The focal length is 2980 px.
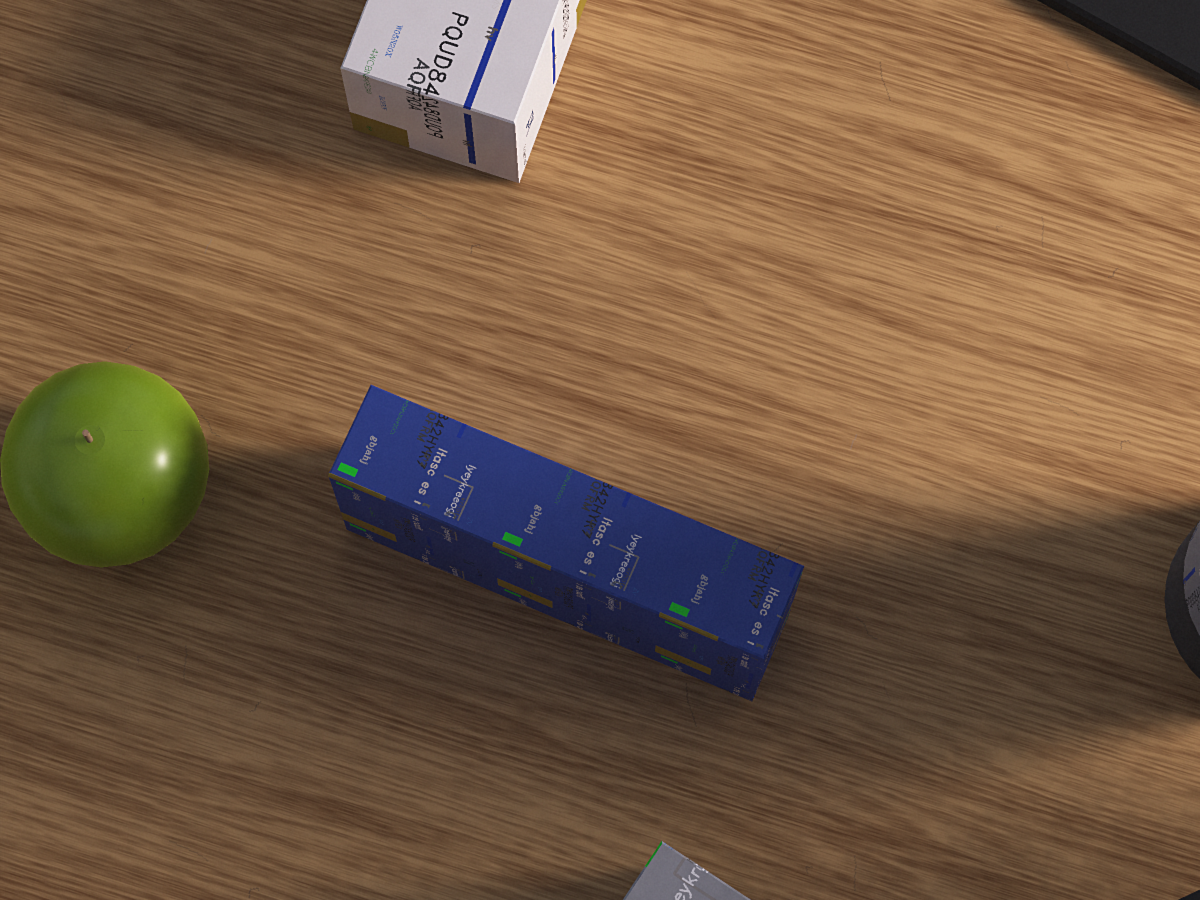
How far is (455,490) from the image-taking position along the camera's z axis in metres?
1.123

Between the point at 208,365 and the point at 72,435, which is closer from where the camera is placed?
the point at 72,435

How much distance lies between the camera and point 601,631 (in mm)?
1188

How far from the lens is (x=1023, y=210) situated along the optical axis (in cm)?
124.8

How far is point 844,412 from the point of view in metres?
1.225

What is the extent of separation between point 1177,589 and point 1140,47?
0.238 m

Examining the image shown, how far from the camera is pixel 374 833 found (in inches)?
46.45

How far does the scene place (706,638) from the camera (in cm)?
111.6

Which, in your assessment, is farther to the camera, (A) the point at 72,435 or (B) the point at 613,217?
(B) the point at 613,217

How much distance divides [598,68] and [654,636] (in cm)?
26.0

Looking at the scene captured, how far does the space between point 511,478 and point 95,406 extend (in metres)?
0.165

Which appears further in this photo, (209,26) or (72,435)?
(209,26)

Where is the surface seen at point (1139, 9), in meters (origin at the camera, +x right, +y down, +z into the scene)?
(0.228, -0.186, 1.259)

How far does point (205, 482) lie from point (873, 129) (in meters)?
0.319

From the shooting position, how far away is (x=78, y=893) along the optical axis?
3.850 feet

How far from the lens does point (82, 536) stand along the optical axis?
1151 mm

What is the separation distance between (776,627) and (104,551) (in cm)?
26.4

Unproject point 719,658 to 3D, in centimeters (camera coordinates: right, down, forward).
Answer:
(4.6, 8.0, 114.0)

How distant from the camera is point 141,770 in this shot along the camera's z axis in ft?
3.891

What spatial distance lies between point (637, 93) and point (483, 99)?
0.322 ft

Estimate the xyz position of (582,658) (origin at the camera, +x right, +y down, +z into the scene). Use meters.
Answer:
(-0.007, 0.084, 1.198)
